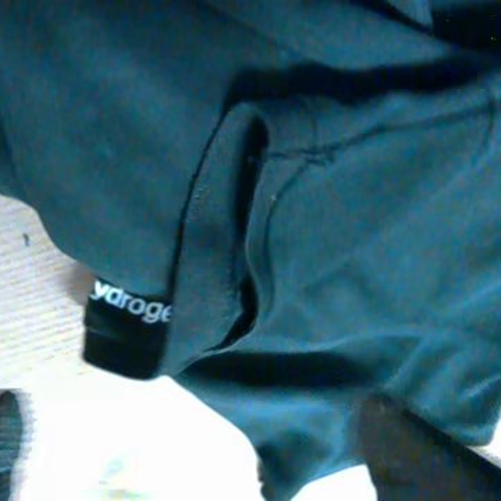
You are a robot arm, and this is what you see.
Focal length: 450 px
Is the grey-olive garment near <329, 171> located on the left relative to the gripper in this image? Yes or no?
No
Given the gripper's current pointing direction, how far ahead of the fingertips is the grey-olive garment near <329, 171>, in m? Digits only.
0.065
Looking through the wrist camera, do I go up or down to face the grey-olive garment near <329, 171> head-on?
up
